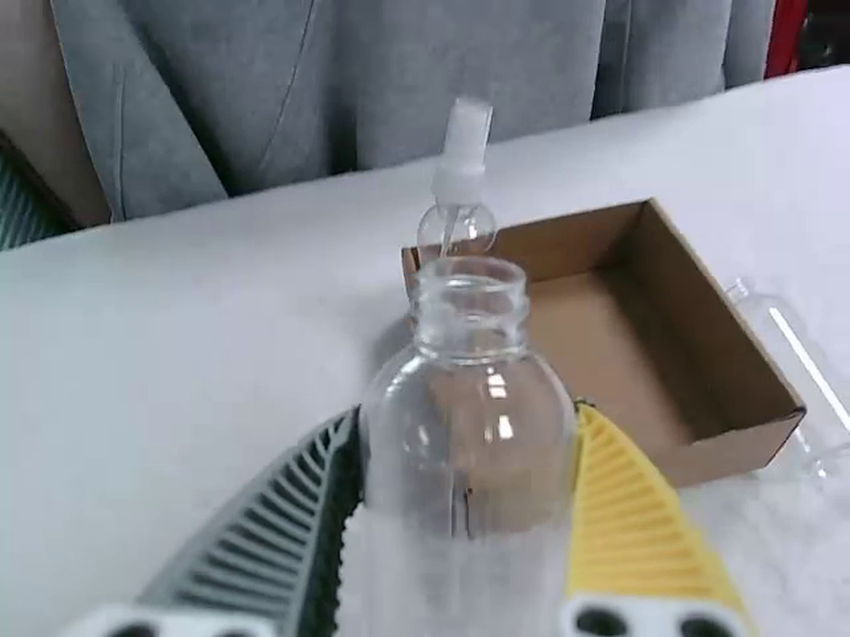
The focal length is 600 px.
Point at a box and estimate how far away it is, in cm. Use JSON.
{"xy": [638, 333], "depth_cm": 36.1}
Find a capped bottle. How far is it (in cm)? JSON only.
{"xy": [458, 186], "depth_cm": 27.8}
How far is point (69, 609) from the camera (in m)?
0.28
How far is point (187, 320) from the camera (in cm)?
40.9
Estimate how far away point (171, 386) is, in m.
0.37
